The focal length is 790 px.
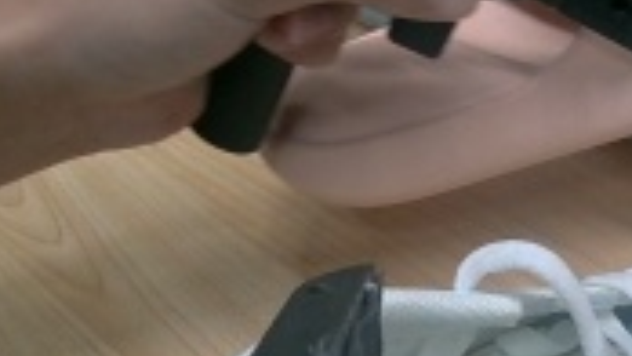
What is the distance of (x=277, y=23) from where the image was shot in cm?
22.3

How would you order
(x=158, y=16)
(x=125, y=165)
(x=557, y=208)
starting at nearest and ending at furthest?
1. (x=158, y=16)
2. (x=557, y=208)
3. (x=125, y=165)

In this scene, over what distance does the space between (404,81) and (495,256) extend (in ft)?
0.451

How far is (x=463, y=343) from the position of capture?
16.3 centimetres

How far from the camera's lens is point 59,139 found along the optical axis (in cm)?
24.9

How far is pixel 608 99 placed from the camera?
25.6cm

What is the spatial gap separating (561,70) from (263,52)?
0.095 m

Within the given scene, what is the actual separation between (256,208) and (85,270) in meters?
0.069

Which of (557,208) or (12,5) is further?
(557,208)

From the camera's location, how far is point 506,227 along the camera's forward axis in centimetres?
30.3

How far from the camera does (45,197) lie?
37.8 cm

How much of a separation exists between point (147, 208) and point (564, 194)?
0.577 feet

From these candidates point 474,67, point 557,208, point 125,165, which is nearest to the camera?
point 474,67

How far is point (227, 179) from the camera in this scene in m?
0.364

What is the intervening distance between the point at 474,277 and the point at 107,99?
0.409ft

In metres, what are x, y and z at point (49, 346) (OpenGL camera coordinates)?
(-0.093, -0.061, -0.303)

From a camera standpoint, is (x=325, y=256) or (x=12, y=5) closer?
(x=12, y=5)

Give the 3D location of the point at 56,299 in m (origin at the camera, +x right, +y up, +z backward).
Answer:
(-0.096, -0.047, -0.323)

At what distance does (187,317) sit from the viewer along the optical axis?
0.301 meters

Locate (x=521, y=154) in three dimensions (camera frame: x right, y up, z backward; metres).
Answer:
(0.068, 0.008, -0.260)

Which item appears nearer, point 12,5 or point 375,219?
point 12,5

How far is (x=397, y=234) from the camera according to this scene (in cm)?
31.3

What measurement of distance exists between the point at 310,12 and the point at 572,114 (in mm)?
95
